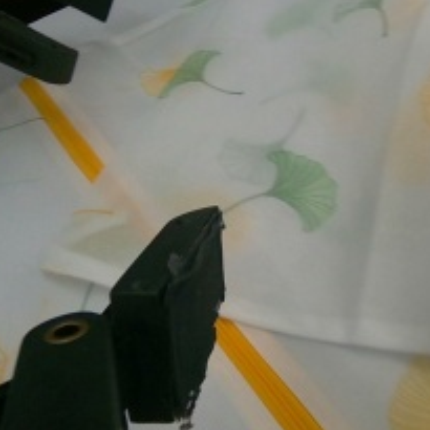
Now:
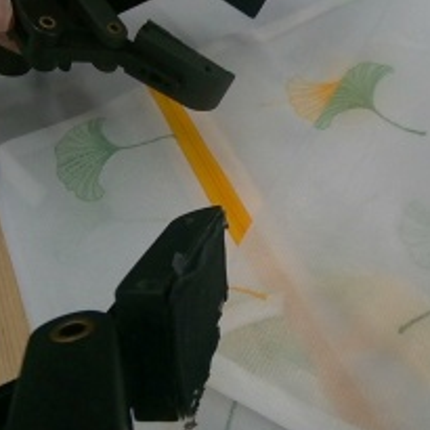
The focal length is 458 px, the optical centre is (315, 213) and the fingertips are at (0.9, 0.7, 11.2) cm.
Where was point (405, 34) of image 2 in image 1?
[232, 29]
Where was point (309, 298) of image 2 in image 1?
[146, 209]
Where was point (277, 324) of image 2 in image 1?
[122, 229]
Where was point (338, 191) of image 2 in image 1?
[174, 139]
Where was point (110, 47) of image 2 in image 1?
out of view
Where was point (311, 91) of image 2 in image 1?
[158, 76]
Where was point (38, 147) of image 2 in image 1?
out of view
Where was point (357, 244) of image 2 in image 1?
[186, 170]
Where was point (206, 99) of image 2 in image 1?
[58, 73]
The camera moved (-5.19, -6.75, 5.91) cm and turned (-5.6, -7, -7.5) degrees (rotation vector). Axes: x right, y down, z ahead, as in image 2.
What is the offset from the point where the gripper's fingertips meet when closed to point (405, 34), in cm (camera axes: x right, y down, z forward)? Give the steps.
Match in image 1: (232, 29)
Lens distortion: small
Corrected for the turn = (232, 29) rotated by (5.6, 7, 7.5) degrees = (315, -29)
Shift in x = 315 - 405 = -90 px
Pixels from centre = 315 - 315 = 0 px
Depth = (focal length × move right - pixels from centre × move ahead) / shift = (458 × (-5.19) - 0 × 5.91) / (-90) = (-2377.02 - 0) / (-90) = -2377.02 / (-90) = 26.4 cm
Right of the camera = (x - centre x) × depth / focal length = (405 - 315) × 26.4 / 458 = 5.2 cm
Down from the camera = (y - centre y) × depth / focal length = (34 - 213) × 26.4 / 458 = -10.3 cm
From the fingertips = (right, down, depth) - fingertips = (5.2, -10.3, 26.4) - (0.9, 0.7, 11.2) = (4.3, -11.0, 15.2) cm
Between the fingers? no
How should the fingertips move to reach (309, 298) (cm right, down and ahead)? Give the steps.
Match in image 1: (146, 209)
Lens distortion: small
Corrected for the turn = (146, 209) rotated by (5.6, 7, 7.5) degrees = (211, 147)
Shift in y = 147 - 298 = -151 px
Pixels from centre = 147 - 213 = -66 px
Depth = (focal length × move down - pixels from centre × move ahead) / shift = (458 × (-6.75) - (-66) × 5.91) / (-151) = (-3091.5 - (-390.06)) / (-151) = -2701.44 / (-151) = 17.9 cm
Right of the camera = (x - centre x) × depth / focal length = (309 - 315) × 17.9 / 458 = -0.2 cm
Down from the camera = (y - centre y) × depth / focal length = (298 - 213) × 17.9 / 458 = 3.3 cm
From the fingertips = (right, down, depth) - fingertips = (-0.2, 3.3, 17.9) - (0.9, 0.7, 11.2) = (-1.1, 2.6, 6.7) cm
Between the fingers? no
